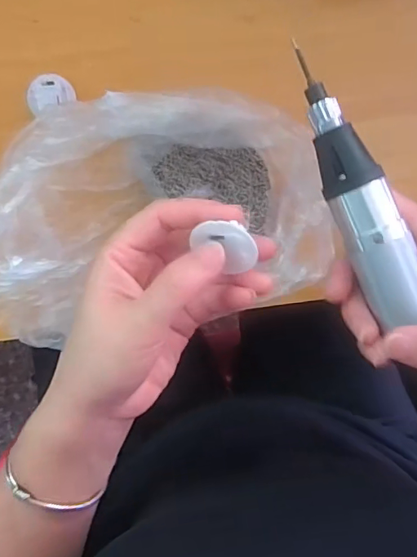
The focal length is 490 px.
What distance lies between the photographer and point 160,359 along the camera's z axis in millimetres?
260

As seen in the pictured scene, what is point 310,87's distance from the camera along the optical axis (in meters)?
0.238

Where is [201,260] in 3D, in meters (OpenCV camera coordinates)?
(-0.003, -0.009, 0.224)

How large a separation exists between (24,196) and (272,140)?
0.537 feet

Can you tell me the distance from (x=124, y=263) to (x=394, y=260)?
5.19 inches

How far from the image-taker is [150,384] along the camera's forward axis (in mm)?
261

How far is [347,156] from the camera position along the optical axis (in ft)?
0.759

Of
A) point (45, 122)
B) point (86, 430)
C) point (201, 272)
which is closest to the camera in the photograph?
point (201, 272)

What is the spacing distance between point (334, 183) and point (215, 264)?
7.2 cm

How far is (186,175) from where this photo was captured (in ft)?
1.121

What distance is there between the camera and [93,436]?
0.255 metres

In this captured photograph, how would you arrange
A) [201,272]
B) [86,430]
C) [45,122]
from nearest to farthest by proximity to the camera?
[201,272]
[86,430]
[45,122]

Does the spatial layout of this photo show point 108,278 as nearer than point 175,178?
Yes

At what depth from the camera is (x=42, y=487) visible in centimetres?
26.0

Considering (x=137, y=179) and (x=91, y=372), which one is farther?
(x=137, y=179)

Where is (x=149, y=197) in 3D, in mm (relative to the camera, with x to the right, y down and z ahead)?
(-41, -58, 345)

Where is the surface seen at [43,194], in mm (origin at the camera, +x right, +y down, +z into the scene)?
(-110, -57, 334)

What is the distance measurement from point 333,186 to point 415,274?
5.8 centimetres

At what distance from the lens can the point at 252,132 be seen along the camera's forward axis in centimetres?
32.1

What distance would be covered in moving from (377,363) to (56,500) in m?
0.180

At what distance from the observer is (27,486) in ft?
0.852

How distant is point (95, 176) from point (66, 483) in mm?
193

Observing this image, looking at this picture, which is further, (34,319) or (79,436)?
(34,319)
